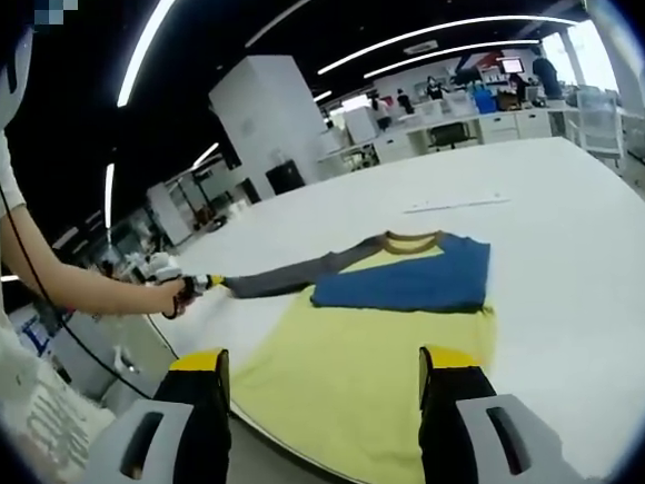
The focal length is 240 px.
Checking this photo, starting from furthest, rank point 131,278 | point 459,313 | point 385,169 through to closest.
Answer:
point 131,278 > point 385,169 > point 459,313

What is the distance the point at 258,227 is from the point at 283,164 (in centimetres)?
202.8

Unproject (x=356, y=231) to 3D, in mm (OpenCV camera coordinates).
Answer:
(89, -27, 620)

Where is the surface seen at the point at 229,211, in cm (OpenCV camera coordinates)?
(-71.4, -23.4, 171.0)

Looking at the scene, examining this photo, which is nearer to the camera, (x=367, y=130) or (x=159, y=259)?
(x=159, y=259)

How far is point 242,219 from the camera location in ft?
4.837

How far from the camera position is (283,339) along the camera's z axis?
0.378 m

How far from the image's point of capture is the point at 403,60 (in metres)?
4.907

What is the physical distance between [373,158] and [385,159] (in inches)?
75.55

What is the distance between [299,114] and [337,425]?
348.8 centimetres

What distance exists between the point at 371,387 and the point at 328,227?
0.543 m

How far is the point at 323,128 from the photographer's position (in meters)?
3.362

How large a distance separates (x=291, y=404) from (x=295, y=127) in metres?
3.236

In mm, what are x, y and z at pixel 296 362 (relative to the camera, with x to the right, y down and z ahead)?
(-40, 181, 322)

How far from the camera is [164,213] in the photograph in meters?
5.879

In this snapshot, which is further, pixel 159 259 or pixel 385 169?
pixel 385 169

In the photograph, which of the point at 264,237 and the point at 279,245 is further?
the point at 264,237

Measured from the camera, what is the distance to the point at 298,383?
0.936 feet

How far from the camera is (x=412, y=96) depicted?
5899 millimetres

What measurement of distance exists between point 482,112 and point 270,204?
7.249 ft

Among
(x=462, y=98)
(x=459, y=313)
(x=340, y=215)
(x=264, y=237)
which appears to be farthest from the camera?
(x=462, y=98)

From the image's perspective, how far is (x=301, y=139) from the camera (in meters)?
3.014

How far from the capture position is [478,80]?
385.5 cm
